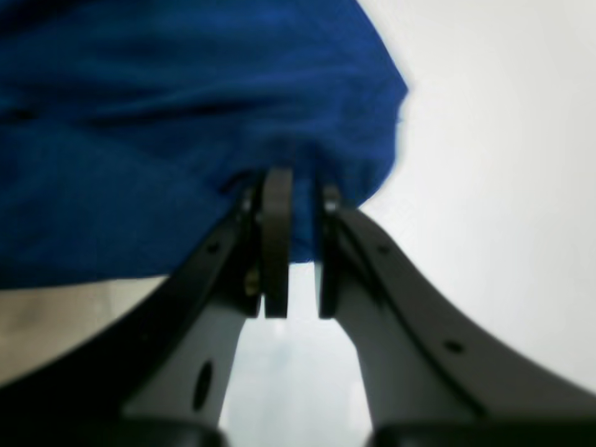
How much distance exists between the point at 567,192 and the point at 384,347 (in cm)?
16.1

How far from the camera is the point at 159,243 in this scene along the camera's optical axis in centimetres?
14.2

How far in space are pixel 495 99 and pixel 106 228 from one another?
0.180m

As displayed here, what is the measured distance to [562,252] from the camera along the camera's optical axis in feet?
0.579

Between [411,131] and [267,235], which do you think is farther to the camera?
[411,131]

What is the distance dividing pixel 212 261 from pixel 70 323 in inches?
4.45

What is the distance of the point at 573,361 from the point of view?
0.626 feet

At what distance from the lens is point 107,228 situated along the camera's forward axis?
139 millimetres

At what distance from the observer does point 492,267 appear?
0.174 m

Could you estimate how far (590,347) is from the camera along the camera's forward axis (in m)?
0.190

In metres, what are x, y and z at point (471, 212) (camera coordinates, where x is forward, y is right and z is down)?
(0.167, 0.085, -0.005)

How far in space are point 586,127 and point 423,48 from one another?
0.091 meters

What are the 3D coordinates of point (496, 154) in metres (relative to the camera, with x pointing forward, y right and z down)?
(0.162, 0.095, -0.033)

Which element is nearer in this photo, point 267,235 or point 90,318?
point 267,235

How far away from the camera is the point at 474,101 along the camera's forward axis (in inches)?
6.11

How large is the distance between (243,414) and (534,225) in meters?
0.178

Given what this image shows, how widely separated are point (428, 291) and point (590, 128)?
6.31 inches

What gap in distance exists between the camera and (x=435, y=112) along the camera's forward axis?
154 mm

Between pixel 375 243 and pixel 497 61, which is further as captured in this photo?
pixel 497 61

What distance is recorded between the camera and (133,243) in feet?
0.462

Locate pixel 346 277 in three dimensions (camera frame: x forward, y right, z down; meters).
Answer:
(0.087, 0.012, 0.014)
